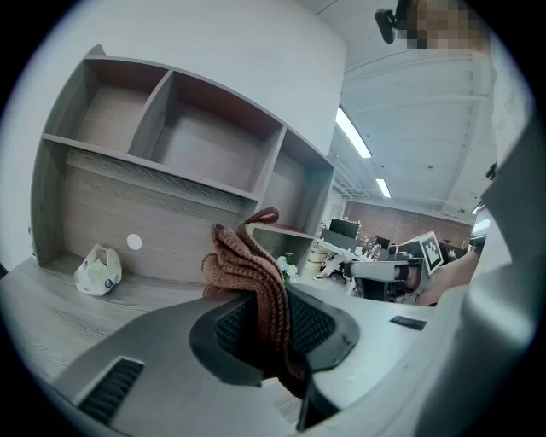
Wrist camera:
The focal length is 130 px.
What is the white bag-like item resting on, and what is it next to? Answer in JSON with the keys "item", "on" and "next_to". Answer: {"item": "white bag-like item", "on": "desk surface", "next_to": "back panel of the shelf unit"}
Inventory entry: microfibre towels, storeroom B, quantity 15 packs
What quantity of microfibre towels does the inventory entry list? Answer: The entry lists 15 packs of microfibre towels.
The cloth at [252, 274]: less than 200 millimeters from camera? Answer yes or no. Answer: yes
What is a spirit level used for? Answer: A spirit level is used to check whether a surface is perfectly horizontal or vertical.
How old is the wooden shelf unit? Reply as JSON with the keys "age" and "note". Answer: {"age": null, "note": "The photo can't show how old the shelf unit is."}
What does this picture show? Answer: A gripper holds a folded brown cloth in front of a desk with a wooden shelf unit, with a cluttered room and ceiling lights in the background.
